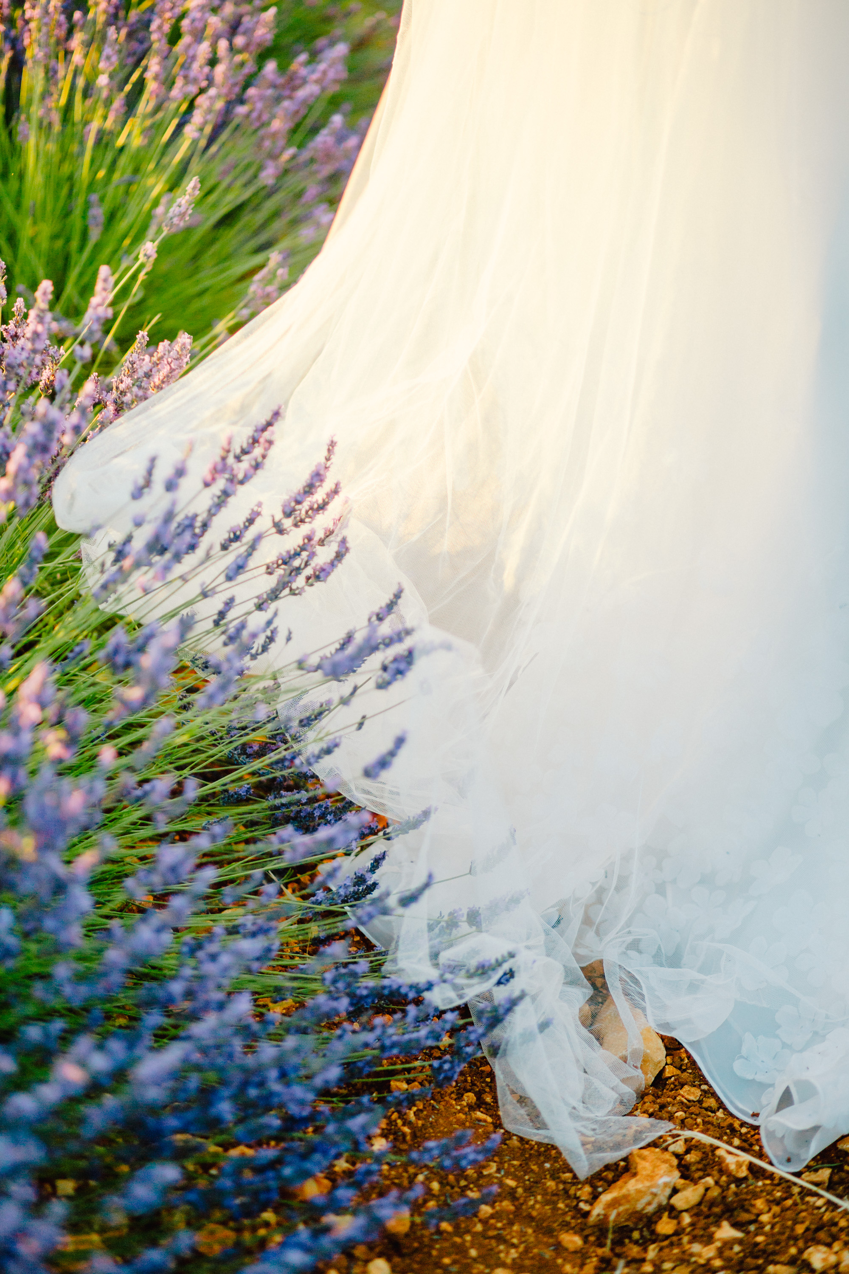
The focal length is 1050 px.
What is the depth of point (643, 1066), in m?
0.89
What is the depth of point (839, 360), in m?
0.90
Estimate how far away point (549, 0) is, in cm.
95.1
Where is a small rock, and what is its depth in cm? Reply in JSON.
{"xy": [638, 1188], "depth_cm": 77.3}
